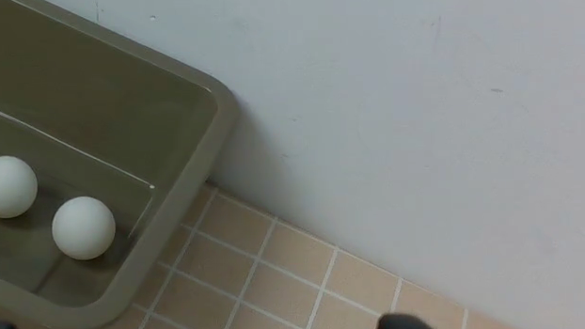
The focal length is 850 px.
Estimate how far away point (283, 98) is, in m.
0.566
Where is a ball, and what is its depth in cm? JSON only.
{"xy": [83, 221], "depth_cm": 53.5}
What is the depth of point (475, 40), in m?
0.487
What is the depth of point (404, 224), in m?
0.585
